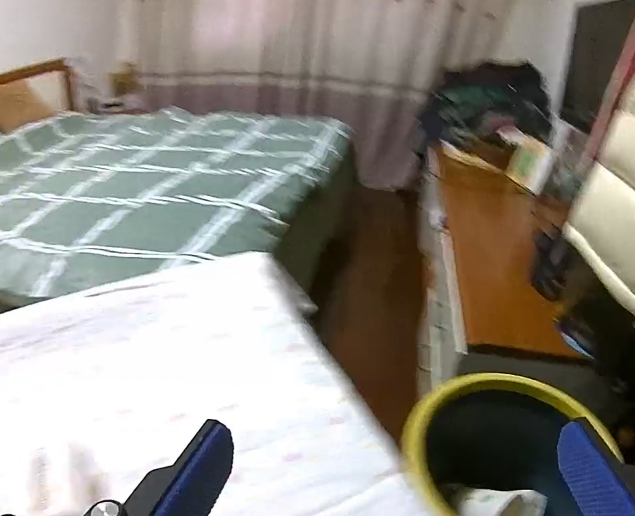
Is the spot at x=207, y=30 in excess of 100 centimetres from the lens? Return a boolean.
true
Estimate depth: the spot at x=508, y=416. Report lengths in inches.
16.6 inches
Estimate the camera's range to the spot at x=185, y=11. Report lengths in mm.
2698 millimetres
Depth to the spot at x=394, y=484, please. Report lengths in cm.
25.5 centimetres
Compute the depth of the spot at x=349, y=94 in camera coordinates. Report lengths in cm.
278.2 centimetres
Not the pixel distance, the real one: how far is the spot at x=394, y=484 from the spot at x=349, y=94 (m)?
2.861 metres
